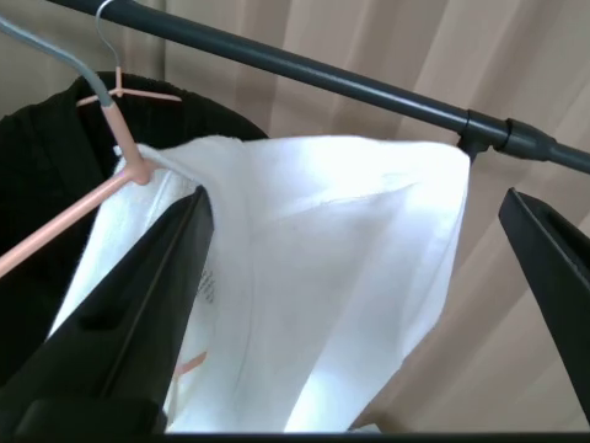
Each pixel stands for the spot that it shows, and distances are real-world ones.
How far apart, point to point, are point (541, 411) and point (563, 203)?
70.3cm
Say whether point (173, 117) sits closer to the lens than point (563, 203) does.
yes
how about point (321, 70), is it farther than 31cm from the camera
yes
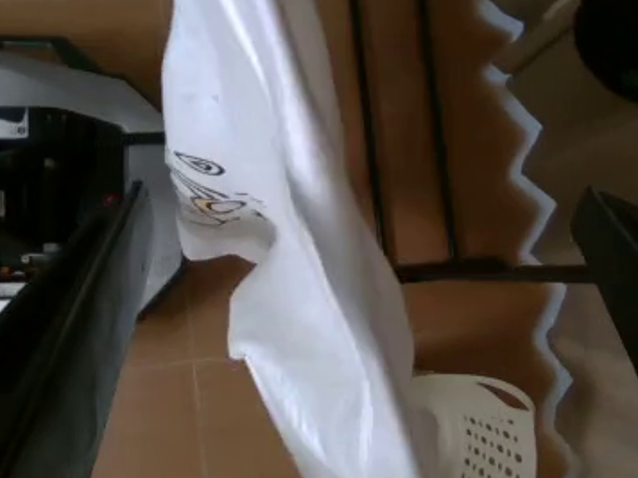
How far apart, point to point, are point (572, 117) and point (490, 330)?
50.8cm
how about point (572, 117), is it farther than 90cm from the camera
yes
